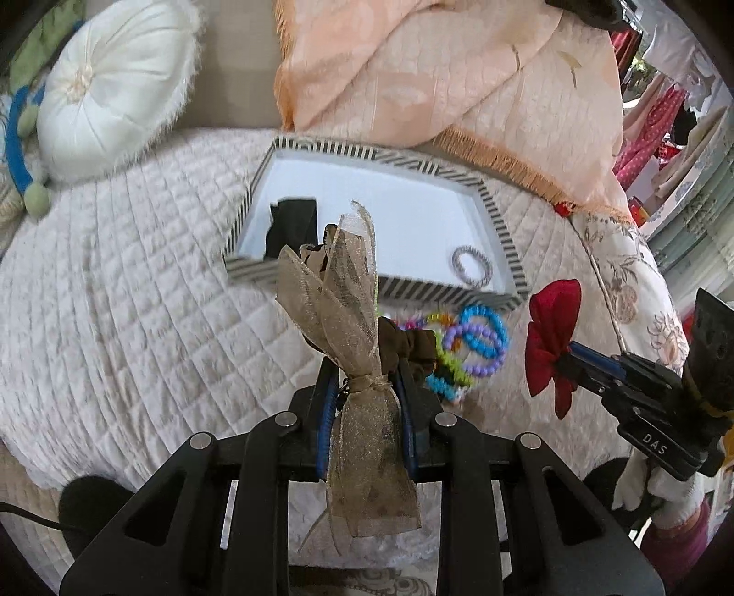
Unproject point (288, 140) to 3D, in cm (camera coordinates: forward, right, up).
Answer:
(34.5, -10.6, 22.6)

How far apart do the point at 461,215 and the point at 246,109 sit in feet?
1.44

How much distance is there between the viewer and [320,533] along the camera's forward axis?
0.535ft

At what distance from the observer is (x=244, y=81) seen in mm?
368

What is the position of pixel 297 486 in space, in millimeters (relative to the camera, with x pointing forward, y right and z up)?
(178, -50, -141)

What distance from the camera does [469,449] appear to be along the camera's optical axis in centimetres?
6.3

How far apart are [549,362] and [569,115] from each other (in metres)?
0.55

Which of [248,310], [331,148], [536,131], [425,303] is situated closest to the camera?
[248,310]

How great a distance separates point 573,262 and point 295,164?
0.52 metres

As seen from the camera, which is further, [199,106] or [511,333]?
[199,106]

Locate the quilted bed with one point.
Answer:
[115, 298]

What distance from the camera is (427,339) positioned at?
14.7cm

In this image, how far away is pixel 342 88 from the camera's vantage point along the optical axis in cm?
36.1

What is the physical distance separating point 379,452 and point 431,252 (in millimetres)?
279

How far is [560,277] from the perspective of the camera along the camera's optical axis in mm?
385

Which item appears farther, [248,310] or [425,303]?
[425,303]

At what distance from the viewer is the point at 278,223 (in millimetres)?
246

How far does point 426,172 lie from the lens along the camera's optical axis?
39.4 cm
